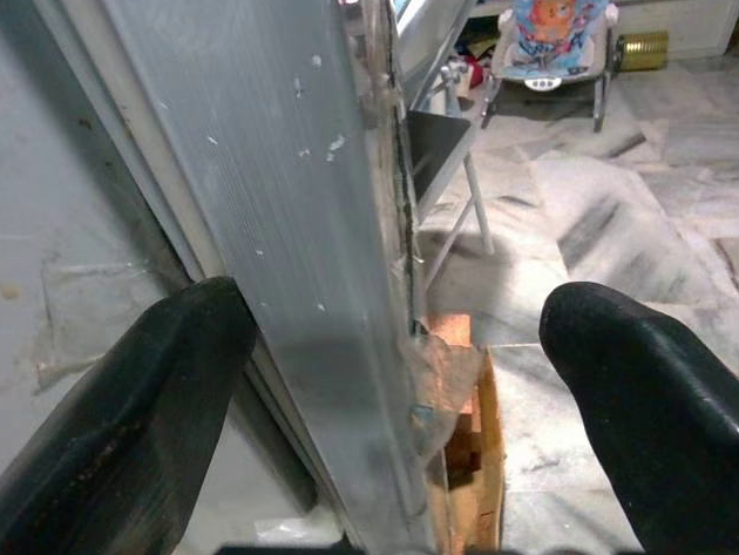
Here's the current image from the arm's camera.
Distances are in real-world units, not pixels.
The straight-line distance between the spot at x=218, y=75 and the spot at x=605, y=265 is 118.8 cm.
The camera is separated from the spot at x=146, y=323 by 7.2 cm.
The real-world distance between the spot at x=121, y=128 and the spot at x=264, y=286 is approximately 3.5 cm.
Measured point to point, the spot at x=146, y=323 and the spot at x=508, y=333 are 100.6 cm apart.
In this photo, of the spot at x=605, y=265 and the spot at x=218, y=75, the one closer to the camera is the spot at x=218, y=75.
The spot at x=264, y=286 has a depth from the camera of 9.0 cm.
